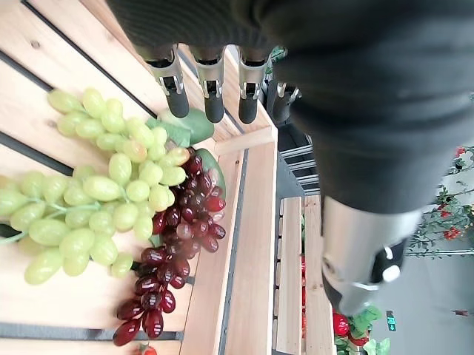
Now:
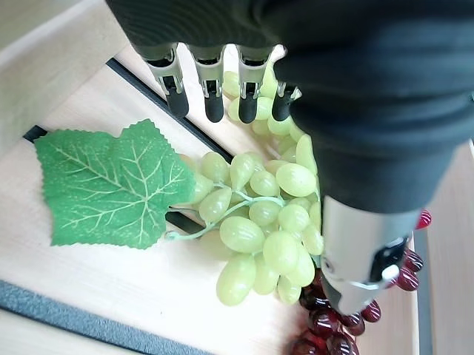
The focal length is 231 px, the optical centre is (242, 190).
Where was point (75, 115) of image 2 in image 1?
out of view
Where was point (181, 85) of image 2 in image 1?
on the gripper
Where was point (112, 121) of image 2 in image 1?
out of view
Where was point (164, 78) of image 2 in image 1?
on the gripper
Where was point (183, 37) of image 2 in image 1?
on the gripper
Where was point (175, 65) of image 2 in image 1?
on the gripper
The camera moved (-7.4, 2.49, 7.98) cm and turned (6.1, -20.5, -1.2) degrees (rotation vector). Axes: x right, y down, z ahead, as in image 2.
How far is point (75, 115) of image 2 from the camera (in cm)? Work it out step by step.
In image 1: out of view, so can't triangulate
Estimated depth ≈ 15.0 cm
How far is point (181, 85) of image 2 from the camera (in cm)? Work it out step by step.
In image 1: it moves with the camera, so can't triangulate
Estimated depth ≈ 13.4 cm
